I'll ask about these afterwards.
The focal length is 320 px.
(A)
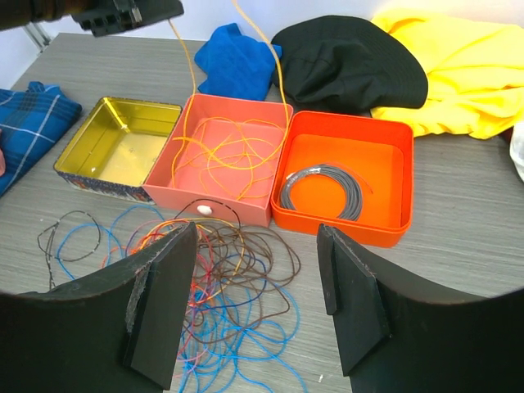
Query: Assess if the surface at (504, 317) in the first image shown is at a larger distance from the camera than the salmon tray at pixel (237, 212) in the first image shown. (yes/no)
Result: no
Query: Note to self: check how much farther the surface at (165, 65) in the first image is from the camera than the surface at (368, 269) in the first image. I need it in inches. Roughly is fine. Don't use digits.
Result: twenty-four inches
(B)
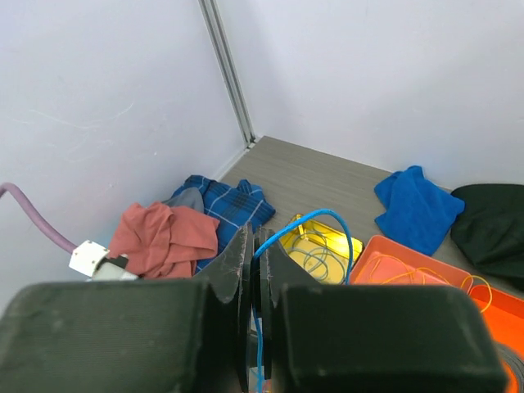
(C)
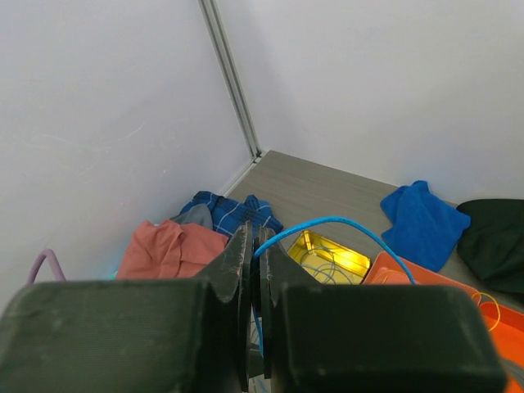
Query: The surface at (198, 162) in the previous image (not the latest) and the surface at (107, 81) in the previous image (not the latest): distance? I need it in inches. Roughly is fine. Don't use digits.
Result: thirteen inches
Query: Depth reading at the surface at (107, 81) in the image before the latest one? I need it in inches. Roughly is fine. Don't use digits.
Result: twenty-six inches
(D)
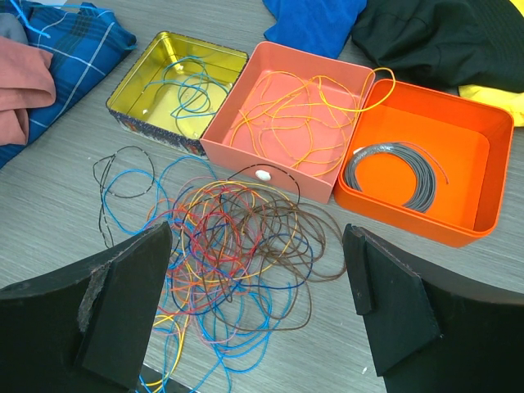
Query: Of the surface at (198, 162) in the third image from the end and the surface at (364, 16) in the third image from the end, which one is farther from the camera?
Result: the surface at (198, 162) in the third image from the end
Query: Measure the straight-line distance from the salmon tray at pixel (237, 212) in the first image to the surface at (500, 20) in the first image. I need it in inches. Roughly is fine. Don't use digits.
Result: twenty-two inches
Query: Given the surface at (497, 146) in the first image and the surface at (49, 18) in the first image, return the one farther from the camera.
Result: the surface at (497, 146) in the first image
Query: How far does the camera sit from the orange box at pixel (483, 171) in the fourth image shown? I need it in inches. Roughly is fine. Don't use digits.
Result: seventeen inches
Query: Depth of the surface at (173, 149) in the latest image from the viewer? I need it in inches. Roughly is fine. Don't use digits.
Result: twenty inches
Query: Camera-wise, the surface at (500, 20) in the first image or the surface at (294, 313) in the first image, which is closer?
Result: the surface at (294, 313) in the first image
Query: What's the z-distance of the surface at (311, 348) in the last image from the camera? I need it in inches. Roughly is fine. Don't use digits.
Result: fifteen inches
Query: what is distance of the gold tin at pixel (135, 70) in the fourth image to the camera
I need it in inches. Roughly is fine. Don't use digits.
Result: twenty inches
